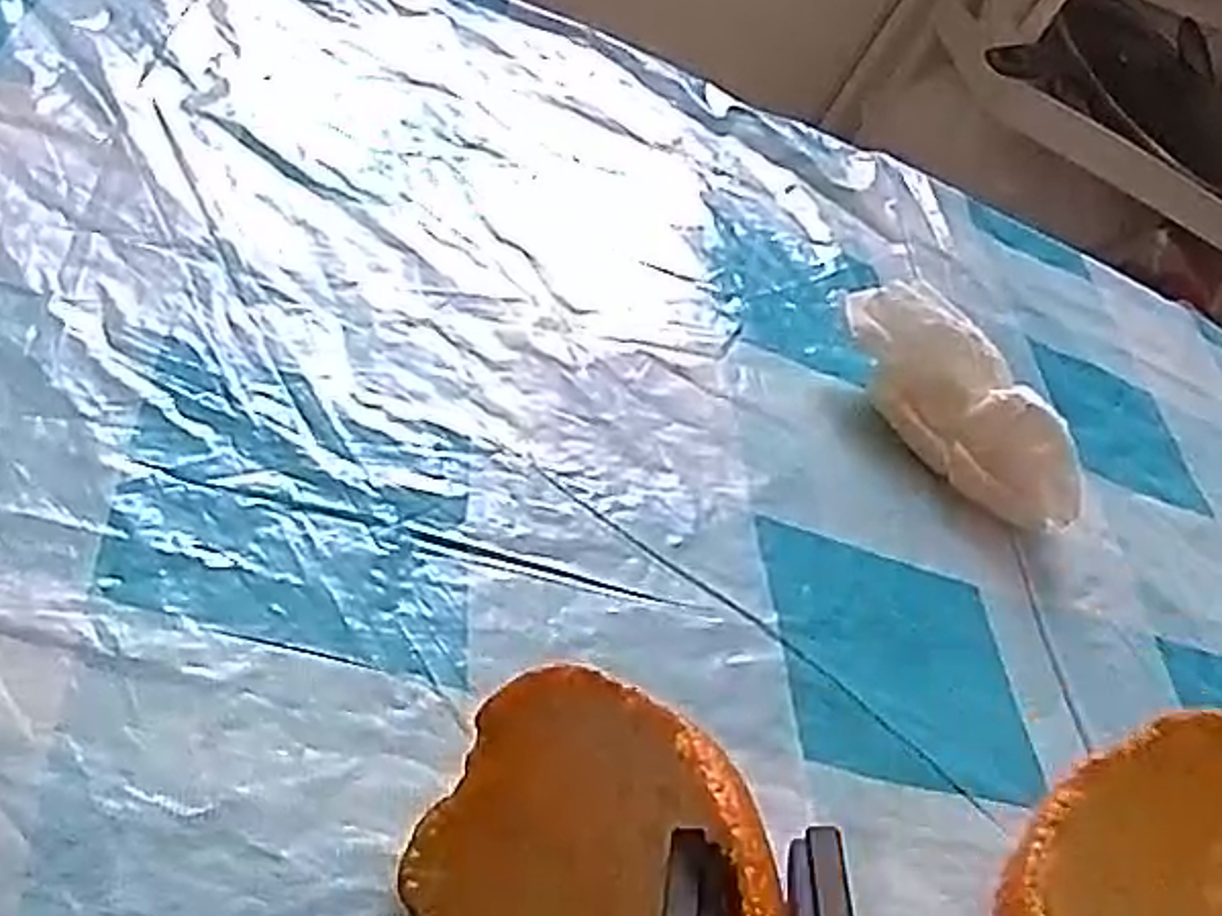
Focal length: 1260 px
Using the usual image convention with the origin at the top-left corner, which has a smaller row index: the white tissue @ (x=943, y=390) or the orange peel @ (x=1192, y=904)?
the white tissue
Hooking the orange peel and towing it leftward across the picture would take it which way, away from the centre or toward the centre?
toward the centre
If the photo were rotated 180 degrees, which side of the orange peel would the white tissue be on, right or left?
right
